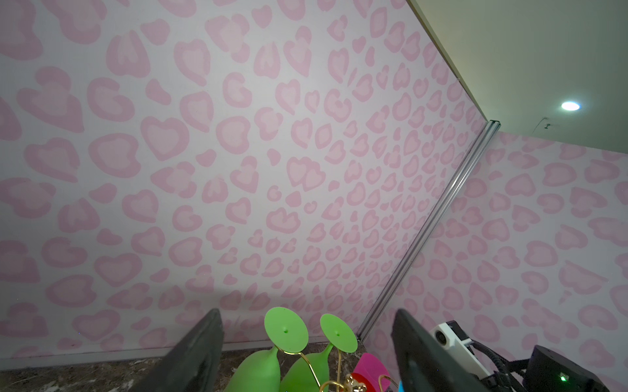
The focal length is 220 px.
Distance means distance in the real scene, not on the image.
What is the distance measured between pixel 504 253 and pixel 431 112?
19.00 inches

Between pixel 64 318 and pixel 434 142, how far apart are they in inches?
40.47

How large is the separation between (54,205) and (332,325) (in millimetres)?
506

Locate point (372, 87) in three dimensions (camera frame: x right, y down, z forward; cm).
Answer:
(17.1, -25.9, 55.7)

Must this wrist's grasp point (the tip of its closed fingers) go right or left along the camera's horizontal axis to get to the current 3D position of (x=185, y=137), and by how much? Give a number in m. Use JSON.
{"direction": "left", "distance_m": 0.221}

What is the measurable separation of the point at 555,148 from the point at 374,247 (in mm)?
620

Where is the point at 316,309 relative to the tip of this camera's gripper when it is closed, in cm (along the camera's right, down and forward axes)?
(4.0, 32.6, 68.3)

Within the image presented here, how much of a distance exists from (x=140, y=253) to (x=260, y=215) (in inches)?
9.86

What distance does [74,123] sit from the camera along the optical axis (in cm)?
33.1

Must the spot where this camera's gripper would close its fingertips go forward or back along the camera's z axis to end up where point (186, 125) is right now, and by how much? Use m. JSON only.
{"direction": "forward", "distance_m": 0.307}

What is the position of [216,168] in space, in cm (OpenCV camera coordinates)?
(-18.4, -5.4, 45.3)

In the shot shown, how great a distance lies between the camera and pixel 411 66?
0.586m

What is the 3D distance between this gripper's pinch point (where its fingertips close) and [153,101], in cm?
42.1

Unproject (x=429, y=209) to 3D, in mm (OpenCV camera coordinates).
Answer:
(490, 50, 862)

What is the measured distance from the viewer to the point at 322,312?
79.9 cm

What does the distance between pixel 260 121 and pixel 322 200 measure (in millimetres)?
263

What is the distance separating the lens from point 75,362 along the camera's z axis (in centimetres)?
43.0

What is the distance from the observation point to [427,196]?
0.825m

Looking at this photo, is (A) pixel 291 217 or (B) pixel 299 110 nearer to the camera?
(B) pixel 299 110

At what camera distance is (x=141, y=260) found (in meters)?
0.448

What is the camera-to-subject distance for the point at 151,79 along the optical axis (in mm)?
356

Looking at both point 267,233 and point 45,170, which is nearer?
point 45,170

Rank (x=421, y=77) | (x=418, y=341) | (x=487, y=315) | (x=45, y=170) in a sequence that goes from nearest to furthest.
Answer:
1. (x=418, y=341)
2. (x=45, y=170)
3. (x=421, y=77)
4. (x=487, y=315)

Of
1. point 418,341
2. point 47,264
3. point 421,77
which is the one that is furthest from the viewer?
point 421,77

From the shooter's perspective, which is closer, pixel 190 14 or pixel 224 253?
pixel 190 14

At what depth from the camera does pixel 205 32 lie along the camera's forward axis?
1.201 feet

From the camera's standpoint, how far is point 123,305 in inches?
18.30
